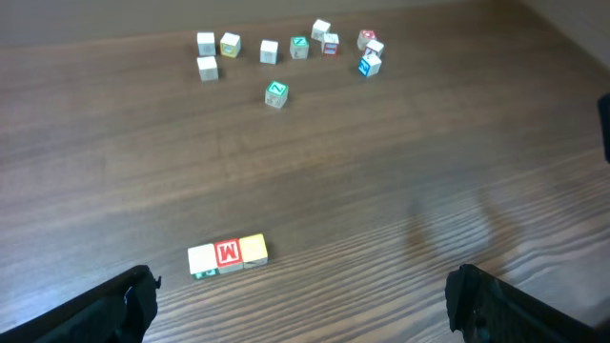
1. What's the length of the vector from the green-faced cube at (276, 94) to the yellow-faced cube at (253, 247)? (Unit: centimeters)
26.2cm or so.
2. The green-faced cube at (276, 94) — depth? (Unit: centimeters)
Somewhere near 51.6cm.
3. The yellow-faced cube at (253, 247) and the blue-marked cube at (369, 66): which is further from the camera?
The blue-marked cube, it's more distant.
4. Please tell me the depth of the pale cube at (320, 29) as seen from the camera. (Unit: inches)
Approximately 24.8in.
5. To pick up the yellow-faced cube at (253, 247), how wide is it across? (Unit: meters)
Probably around 0.028m.
